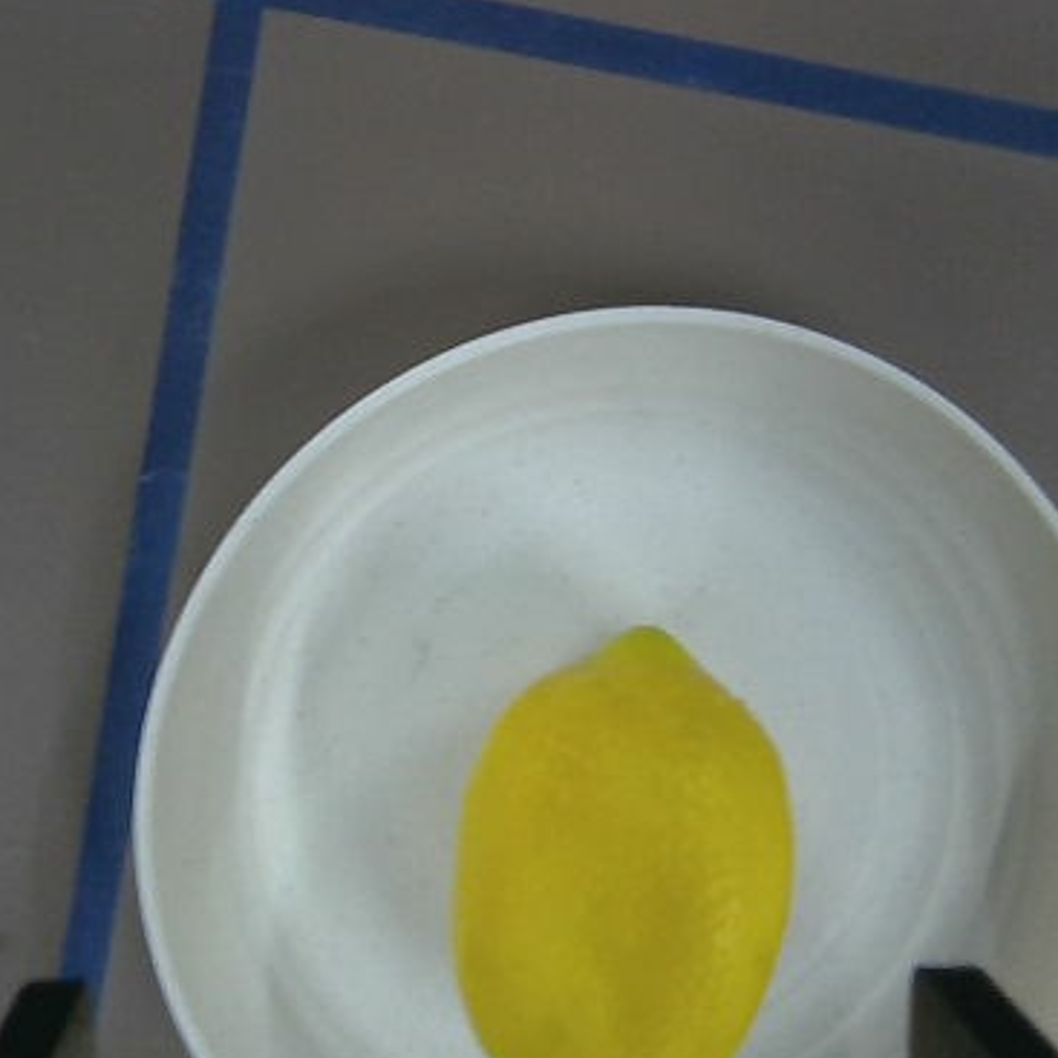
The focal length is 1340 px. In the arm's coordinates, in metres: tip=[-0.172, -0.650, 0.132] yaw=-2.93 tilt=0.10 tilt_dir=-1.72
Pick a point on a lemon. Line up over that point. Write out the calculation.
Lemon: pixel (624, 889)
Where the gripper would land: (433, 788)
Offset right in the picture ≈ 0.028 m
Offset up in the picture ≈ -0.006 m
Picture right, in the arm's axes = (cos(yaw), sin(yaw)) = (cos(-2.93), sin(-2.93)) = (-0.978, -0.210)
Picture up, in the arm's axes = (-sin(yaw), cos(yaw)) = (0.210, -0.978)
Move = offset right × picture right + offset up × picture up = 0.028 × (-0.978, -0.210) + (-0.006) × (0.210, -0.978) = (-0.029, 0.000) m
Target = tip + move = (-0.172, -0.650) + (-0.029, 0.000) = (-0.201, -0.650) m
Length of the move = √((-0.029)² + 0.000²) = 0.029 m
Lined up before the move (within 0.02 m)? 0.029 ≥ 0.02, so no
